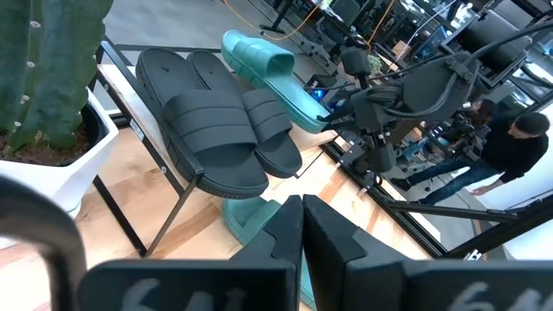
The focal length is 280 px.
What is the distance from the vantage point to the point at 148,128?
0.305 metres

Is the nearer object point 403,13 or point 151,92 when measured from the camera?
point 151,92

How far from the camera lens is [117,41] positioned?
207.0 centimetres

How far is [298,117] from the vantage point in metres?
0.457

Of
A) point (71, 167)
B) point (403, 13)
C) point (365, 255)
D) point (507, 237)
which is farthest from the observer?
point (403, 13)

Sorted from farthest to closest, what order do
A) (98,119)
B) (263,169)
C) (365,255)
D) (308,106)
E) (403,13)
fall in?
(403,13) → (308,106) → (263,169) → (98,119) → (365,255)

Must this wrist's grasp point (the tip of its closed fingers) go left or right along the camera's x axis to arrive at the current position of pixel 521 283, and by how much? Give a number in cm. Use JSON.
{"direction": "right", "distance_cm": 2.0}

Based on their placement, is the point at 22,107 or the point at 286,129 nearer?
the point at 22,107

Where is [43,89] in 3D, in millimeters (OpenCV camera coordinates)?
(-190, -56, 224)

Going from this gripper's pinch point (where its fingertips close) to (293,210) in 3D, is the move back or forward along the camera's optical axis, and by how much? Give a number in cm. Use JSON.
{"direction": "back", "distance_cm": 2.3}

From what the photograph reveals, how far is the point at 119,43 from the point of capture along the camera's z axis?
2066 millimetres

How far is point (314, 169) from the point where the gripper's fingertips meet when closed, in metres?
0.659

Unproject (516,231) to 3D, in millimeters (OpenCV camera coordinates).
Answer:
(585, 181, 681)

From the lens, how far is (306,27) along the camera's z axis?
15.159 feet

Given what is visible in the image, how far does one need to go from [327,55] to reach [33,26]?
475.8 centimetres

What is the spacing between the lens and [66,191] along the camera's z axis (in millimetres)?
266

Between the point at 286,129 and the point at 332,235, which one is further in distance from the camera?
the point at 286,129

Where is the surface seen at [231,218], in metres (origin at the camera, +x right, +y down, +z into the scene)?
(-0.077, 0.099, 0.457)

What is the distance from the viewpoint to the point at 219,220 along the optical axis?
47.0cm

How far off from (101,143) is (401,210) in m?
0.786

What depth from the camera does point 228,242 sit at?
0.452 meters

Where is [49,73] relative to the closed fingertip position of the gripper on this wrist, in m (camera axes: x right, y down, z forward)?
(-0.192, -0.086, 0.110)

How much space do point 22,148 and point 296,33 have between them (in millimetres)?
4931

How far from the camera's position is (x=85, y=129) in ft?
0.976

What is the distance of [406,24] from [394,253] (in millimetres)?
4270

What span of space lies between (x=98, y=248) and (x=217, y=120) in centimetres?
21.9

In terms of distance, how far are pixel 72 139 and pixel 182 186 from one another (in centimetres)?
11.4
